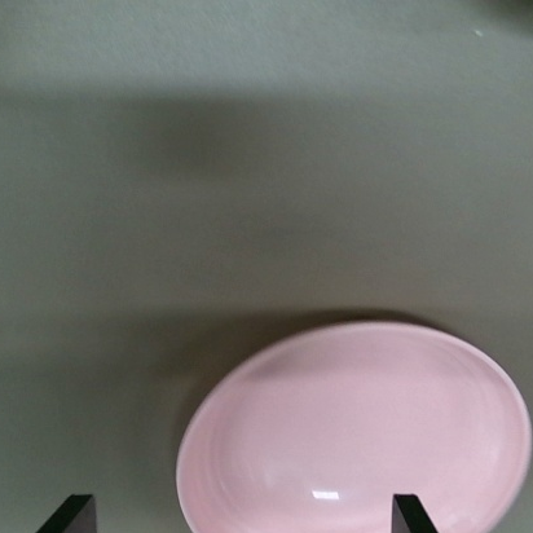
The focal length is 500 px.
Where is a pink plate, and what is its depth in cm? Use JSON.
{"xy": [346, 417], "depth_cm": 28.6}
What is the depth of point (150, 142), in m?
0.21
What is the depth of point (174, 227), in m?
0.23
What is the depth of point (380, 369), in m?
0.27
